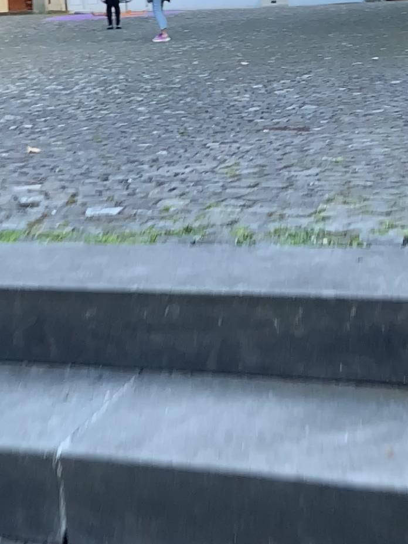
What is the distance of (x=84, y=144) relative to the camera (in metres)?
3.96

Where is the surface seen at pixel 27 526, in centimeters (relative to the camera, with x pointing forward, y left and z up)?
(133, 25, -36)

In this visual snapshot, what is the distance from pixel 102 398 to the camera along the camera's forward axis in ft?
4.94

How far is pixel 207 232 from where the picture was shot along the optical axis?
214 cm

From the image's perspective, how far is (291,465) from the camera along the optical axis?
1.28 metres

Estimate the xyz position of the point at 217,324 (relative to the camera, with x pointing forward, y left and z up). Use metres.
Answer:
(1.54, -0.02, -0.09)

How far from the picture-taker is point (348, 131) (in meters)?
3.90

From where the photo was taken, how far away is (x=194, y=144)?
3.80 m

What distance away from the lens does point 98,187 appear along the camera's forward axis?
2.96 meters

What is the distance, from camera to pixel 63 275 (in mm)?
1735

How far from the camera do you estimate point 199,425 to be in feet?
4.60
